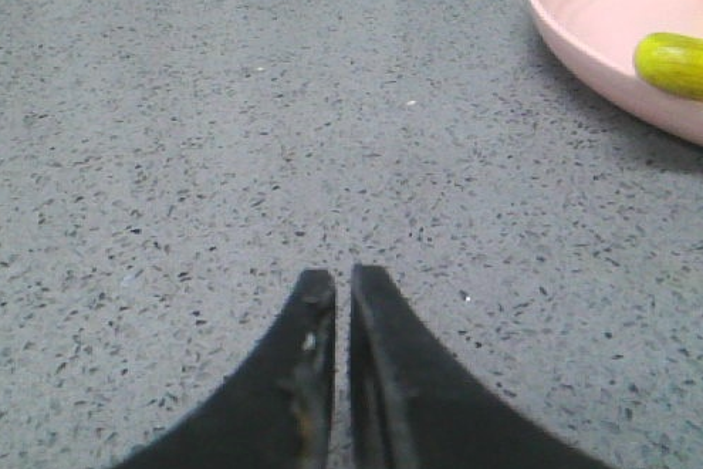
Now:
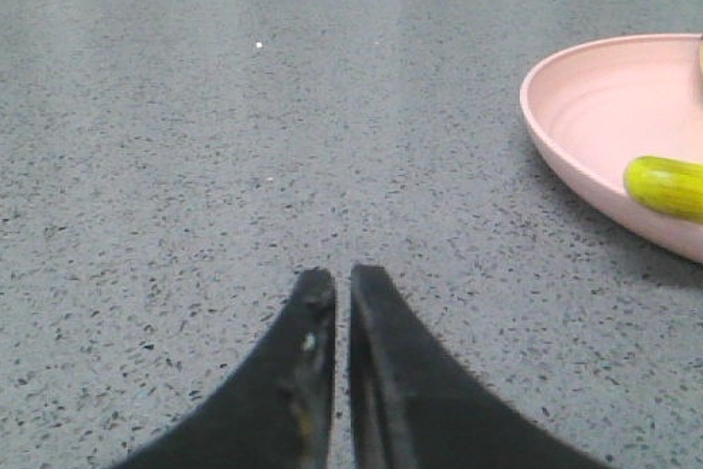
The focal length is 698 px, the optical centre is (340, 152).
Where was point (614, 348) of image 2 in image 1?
[615, 231]
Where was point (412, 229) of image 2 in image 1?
[408, 118]
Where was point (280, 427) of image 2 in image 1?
on the gripper
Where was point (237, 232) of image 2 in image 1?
[227, 121]
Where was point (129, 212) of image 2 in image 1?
[113, 101]
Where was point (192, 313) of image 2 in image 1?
[180, 198]
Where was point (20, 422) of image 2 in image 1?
[3, 303]
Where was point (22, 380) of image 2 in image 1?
[4, 262]
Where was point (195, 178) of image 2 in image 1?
[181, 67]
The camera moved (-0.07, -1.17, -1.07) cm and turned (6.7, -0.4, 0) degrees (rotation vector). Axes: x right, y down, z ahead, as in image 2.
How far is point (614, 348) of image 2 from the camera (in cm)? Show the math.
Same point in image 1: (615, 231)
Lens distortion: small
Corrected for the turn = (615, 231) rotated by (-6.7, 0.4, 0) degrees = (626, 316)
Disparity in y = 316 − 348 = -32 px
Pixels from centre = 316 − 152 = 164 px
Depth = (focal length × move down − pixels from centre × move ahead) / disparity = (698 × (-1.17) − 164 × (-1.07)) / (-32) = (-816.66 − (-175.48)) / (-32) = -641.18 / (-32) = 20.0 cm
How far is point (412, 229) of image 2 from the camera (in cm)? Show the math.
Same point in image 1: (408, 118)
Lens distortion: small
Corrected for the turn = (408, 118) rotated by (-6.7, 0.4, 0) degrees = (413, 200)
Disparity in y = 200 − 229 = -29 px
Pixels from centre = 200 − 152 = 48 px
Depth = (focal length × move down − pixels from centre × move ahead) / disparity = (698 × (-1.17) − 48 × (-1.07)) / (-29) = (-816.66 − (-51.36)) / (-29) = -765.3 / (-29) = 26.4 cm
